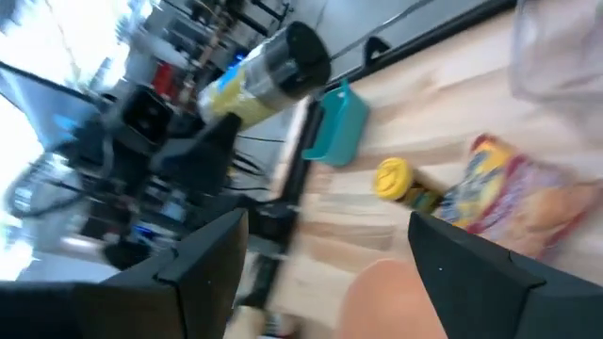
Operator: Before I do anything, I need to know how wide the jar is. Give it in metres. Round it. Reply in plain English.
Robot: To fit around the jar, the fingers should spread 0.04 m.
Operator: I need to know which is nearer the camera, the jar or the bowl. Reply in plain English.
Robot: Checking the jar against the bowl, the one with less depth is the jar.
